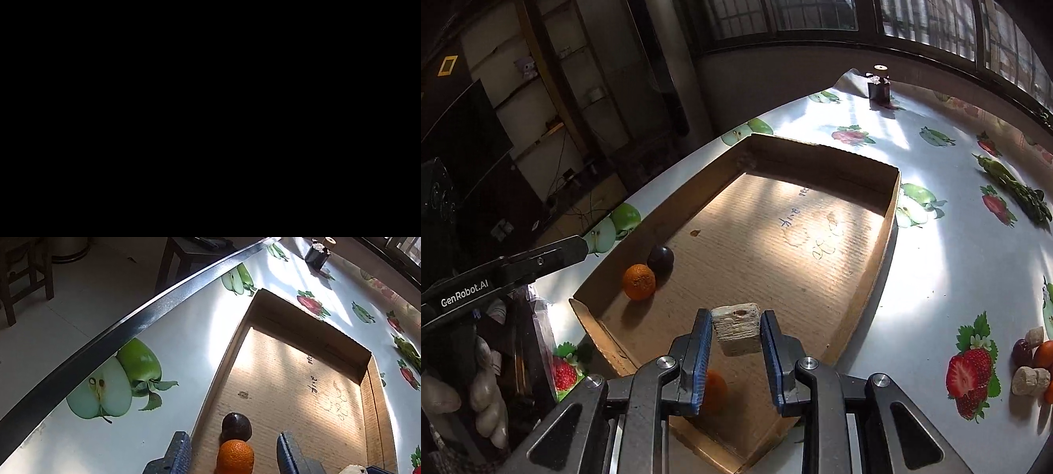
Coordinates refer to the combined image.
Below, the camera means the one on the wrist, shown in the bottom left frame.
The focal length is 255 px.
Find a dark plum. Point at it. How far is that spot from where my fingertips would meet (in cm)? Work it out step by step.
Where the fingertips would meet: pixel (234, 437), depth: about 13.1 cm
Dark plum: pixel (236, 427), depth: about 20.2 cm
Ahead = object depth - fingertip depth = 20.2 - 13.1 = 7.1 cm
Right of the fingertips: about 0.2 cm
Down from the fingertips: about 1.0 cm
Distance = sqrt(ahead^2 + right^2 + down^2) = sqrt(7.1^2 + 0.2^2 + 1.0^2) = 7.2 cm
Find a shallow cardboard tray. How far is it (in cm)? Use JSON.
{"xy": [302, 391], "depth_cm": 28.7}
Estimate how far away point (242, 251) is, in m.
0.479
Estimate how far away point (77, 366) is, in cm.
18.6
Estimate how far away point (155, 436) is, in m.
0.190
